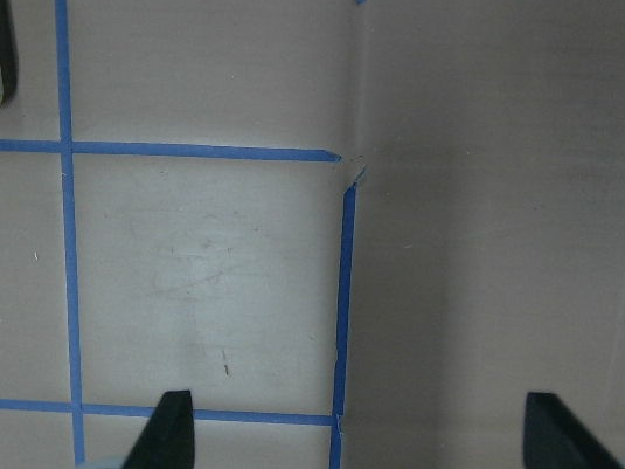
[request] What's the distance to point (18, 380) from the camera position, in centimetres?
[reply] Approximately 48.5 centimetres
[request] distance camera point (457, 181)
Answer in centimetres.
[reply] Approximately 45.2 centimetres
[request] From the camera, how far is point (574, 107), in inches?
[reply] Approximately 17.4 inches
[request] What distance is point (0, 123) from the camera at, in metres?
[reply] Approximately 0.446 metres
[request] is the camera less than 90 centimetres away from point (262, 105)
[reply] Yes
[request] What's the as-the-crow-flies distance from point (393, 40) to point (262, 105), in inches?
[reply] Approximately 4.6 inches
